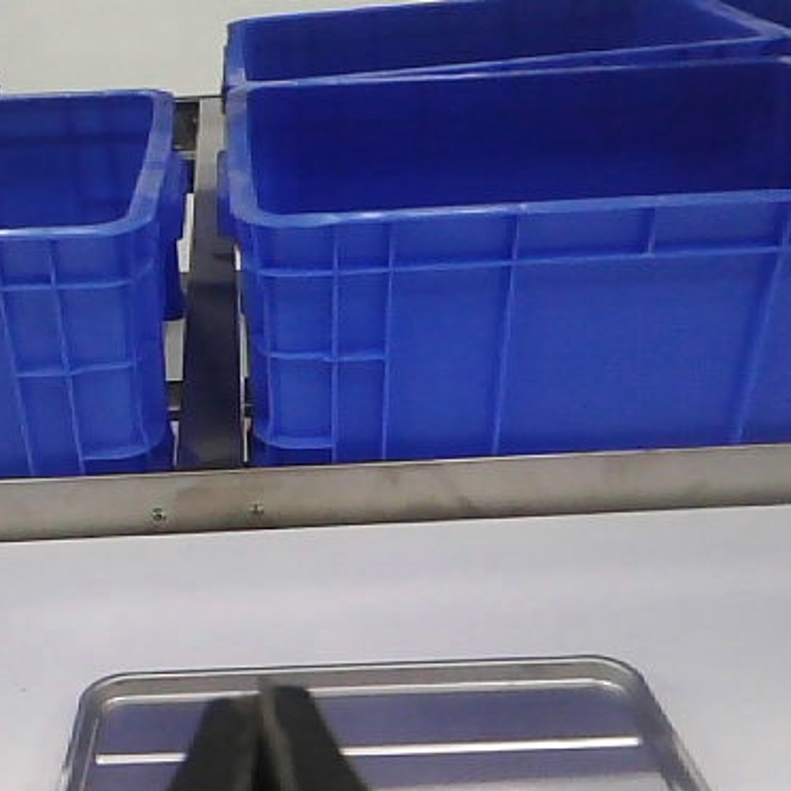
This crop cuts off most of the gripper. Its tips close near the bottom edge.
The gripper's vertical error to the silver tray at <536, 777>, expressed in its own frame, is 6.8 in down.
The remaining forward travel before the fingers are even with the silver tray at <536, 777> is 9.3 in.
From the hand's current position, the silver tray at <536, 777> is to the right.
